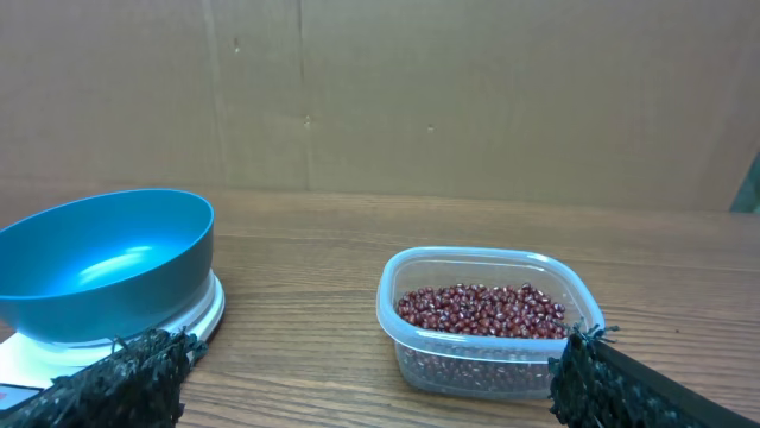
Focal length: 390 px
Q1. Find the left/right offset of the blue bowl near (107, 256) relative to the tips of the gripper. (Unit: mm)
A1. left 264

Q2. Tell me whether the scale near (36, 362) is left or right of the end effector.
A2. left

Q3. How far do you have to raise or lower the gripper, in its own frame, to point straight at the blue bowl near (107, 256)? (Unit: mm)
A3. down 123

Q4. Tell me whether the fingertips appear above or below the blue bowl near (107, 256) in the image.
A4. below

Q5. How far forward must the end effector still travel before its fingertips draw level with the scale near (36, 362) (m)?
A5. 0.145

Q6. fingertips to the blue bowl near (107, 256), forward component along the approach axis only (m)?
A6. 0.248

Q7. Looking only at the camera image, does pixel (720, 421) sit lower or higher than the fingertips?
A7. lower

